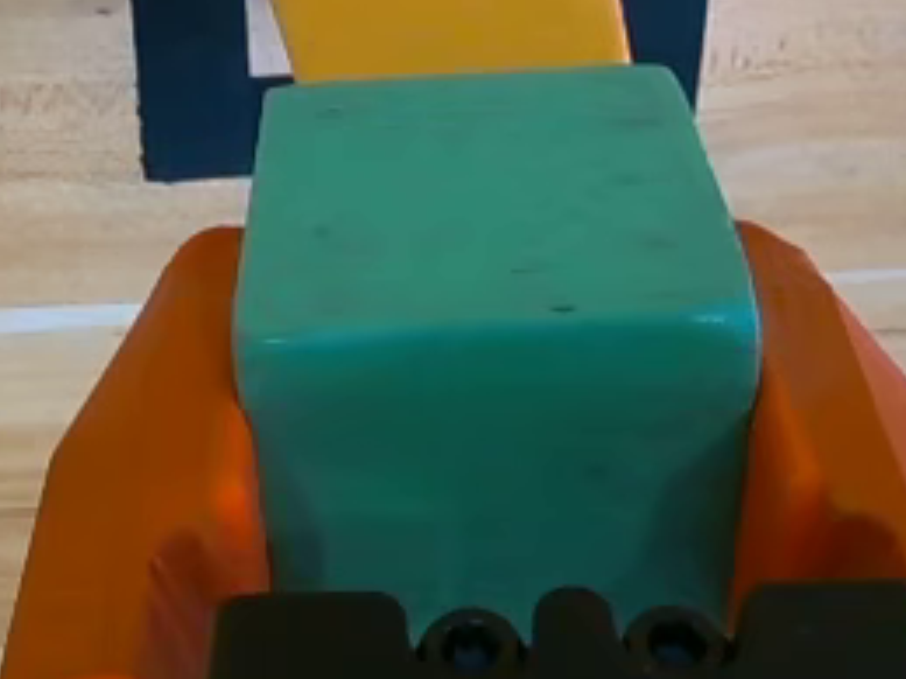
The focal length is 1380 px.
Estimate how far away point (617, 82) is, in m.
0.127
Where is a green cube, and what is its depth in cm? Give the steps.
Position in the image: (494, 299)
Edges: (240, 368), (757, 338)
Size in pixels = √((757 - 240)² + (368 - 338)²) = 518 px
Actual size ≈ 3.9 cm
Depth = focal length × actual size / size in pixels = 1380 × 3.9 / 518 = 10.4 cm
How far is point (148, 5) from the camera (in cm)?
23.9
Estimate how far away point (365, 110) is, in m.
0.125
